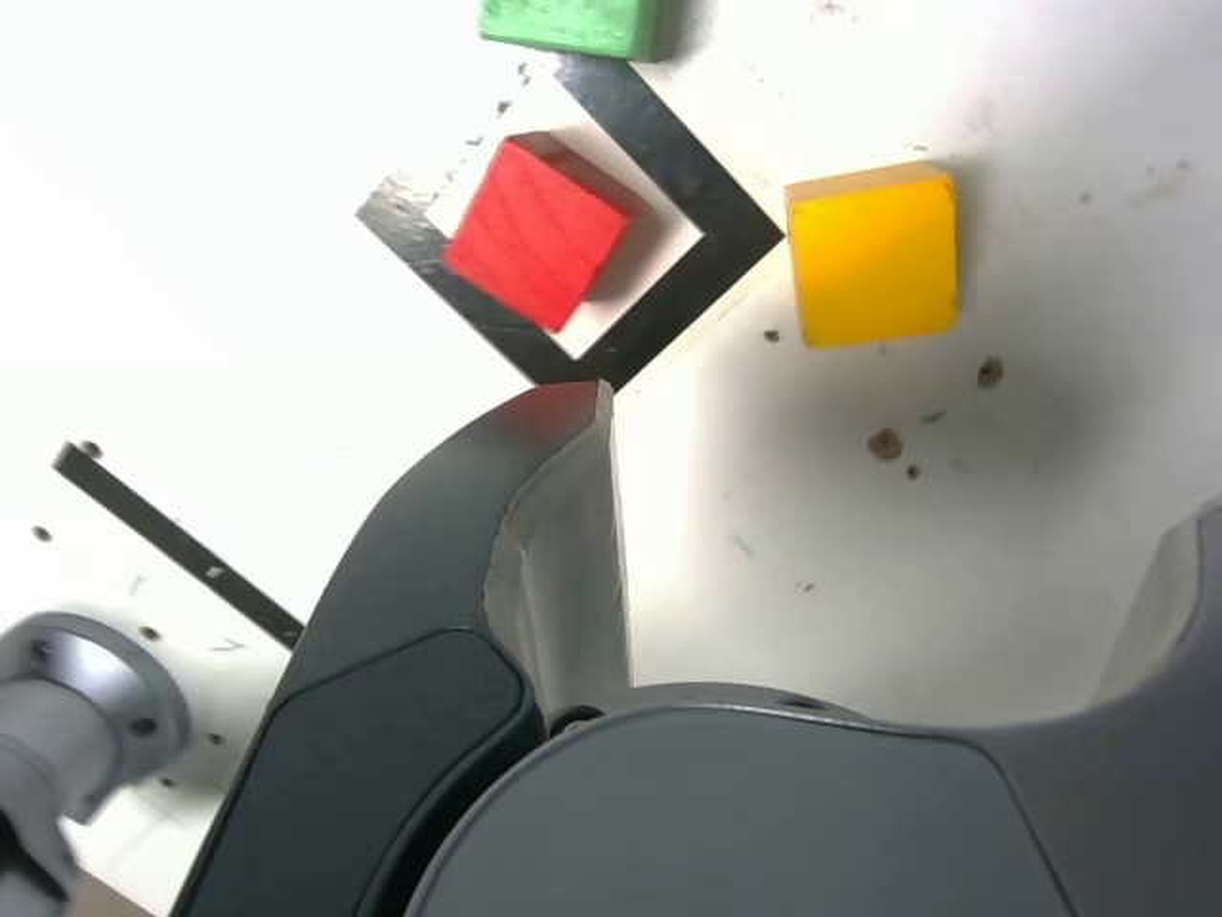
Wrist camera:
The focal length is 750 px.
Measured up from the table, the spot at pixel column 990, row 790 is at 20.5 centimetres.
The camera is 24.6 centimetres above the table.
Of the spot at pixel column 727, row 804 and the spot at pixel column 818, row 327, the spot at pixel column 818, row 327 is lower.
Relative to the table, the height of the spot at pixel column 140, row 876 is 0.0 centimetres.
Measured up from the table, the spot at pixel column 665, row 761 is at 20.5 centimetres.
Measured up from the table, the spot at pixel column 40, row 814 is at 6.9 centimetres.
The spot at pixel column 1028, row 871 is 21.1 centimetres above the table.
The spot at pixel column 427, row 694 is 19.7 centimetres above the table.
